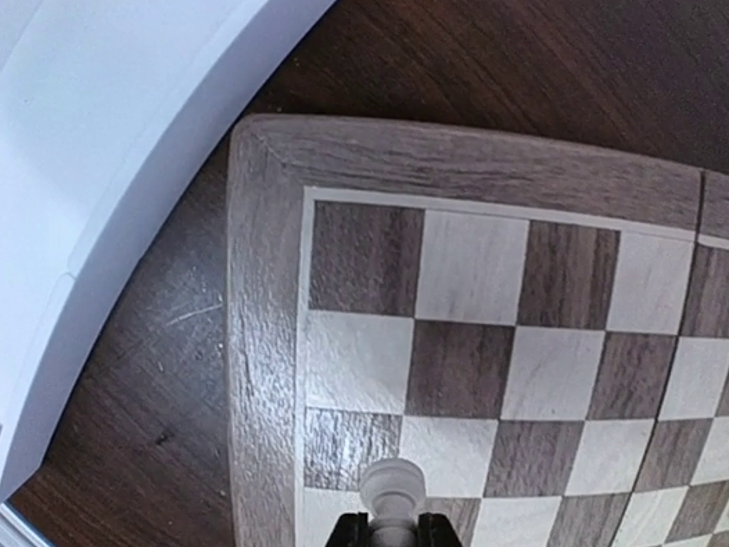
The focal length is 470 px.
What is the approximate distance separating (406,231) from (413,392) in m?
0.047

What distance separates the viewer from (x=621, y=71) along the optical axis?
0.138m

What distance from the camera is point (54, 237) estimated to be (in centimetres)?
15.1

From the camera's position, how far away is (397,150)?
0.402 ft

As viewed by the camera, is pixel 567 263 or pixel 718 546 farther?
pixel 718 546

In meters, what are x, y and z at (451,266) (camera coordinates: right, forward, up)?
(0.024, 0.128, 0.002)

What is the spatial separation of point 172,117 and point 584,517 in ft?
0.600

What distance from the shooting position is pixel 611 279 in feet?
0.414

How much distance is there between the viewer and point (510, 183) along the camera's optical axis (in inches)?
4.83

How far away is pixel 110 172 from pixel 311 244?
0.267 feet

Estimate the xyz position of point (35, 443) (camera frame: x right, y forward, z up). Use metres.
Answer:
(-0.136, 0.152, -0.068)

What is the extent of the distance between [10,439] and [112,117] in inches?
4.68

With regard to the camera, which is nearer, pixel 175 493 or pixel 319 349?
pixel 319 349

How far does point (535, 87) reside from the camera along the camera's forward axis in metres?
0.141

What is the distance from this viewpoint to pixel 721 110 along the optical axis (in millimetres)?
138

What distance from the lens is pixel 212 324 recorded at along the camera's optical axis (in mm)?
159

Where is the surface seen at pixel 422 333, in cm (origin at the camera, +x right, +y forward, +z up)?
(1.6, 13.1, -1.7)

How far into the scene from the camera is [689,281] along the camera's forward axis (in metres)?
0.125

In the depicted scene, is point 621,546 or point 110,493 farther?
point 110,493

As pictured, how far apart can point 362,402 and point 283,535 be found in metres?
0.062

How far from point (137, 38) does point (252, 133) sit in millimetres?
67
